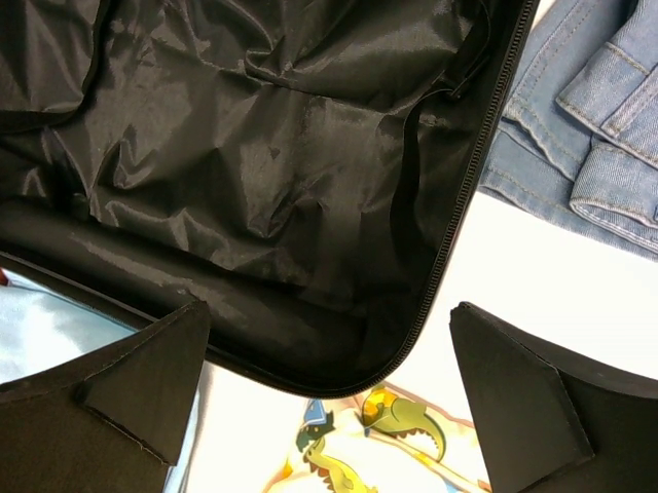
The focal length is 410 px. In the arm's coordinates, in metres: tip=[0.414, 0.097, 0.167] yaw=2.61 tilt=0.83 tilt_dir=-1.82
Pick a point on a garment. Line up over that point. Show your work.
Garment: at (572, 159)
Spot straight below the gripper: (389, 268)
Error right in the picture ≈ 0.121 m
Error up in the picture ≈ 0.075 m
Picture right, in the arm's axes = (cos(yaw), sin(yaw)) = (cos(2.61), sin(2.61)) = (-0.862, 0.507)
Picture up, in the arm's axes = (-sin(yaw), cos(yaw)) = (-0.507, -0.862)
Move = error right × picture right + error up × picture up = 0.121 × (-0.862, 0.507) + 0.075 × (-0.507, -0.862) = (-0.142, -0.003) m
Goal = tip + move = (0.414, 0.097) + (-0.142, -0.003) = (0.272, 0.094) m
Distance to move = √((-0.142)² + (-0.003)²) = 0.142 m
Lined up before moving (within 0.02 m)? 0.142 ≥ 0.02, so no
